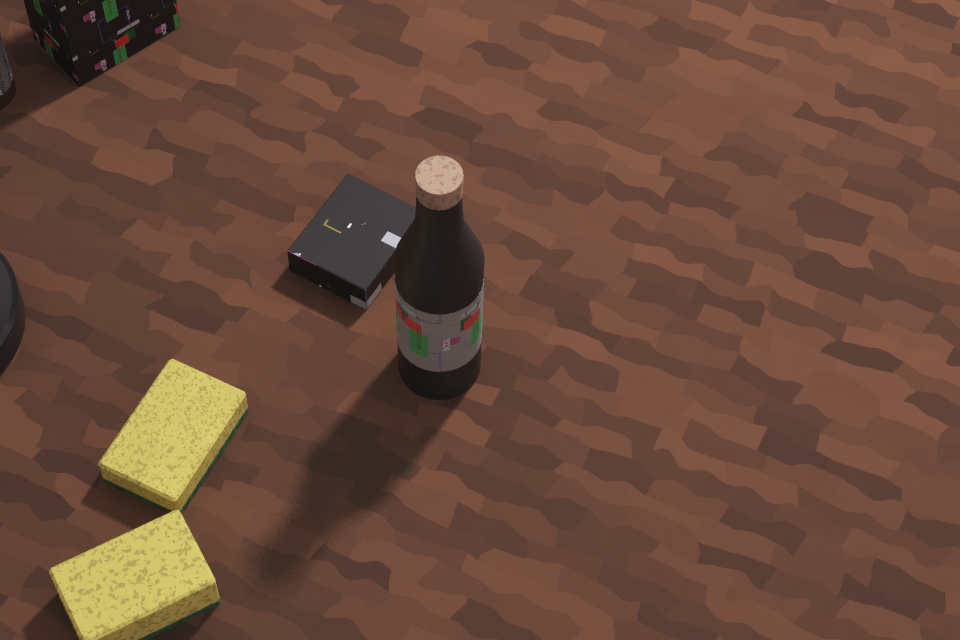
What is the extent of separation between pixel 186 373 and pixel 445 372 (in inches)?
7.19

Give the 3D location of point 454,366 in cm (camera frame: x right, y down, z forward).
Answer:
(-1.8, 3.2, 136.0)

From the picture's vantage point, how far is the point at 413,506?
135.1cm

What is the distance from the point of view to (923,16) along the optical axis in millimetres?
1595

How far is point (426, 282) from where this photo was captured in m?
1.274

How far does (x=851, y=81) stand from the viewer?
1557 millimetres

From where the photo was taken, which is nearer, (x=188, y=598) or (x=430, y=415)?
(x=188, y=598)

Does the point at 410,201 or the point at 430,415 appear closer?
the point at 430,415

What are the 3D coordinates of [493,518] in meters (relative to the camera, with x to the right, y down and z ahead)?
(0.009, 0.137, 1.347)

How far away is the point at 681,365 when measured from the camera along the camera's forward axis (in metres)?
1.415

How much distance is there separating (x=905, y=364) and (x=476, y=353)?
31.5cm

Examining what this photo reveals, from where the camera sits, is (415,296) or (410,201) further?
(410,201)

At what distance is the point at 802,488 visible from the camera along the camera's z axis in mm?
1364

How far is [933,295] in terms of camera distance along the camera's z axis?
145.1 cm

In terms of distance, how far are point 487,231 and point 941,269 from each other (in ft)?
1.121

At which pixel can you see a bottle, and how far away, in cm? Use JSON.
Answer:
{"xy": [439, 288], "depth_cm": 127.5}

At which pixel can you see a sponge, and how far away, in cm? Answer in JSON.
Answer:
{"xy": [174, 437], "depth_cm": 134.6}

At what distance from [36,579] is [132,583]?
0.083m

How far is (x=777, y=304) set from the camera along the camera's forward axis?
1444 mm
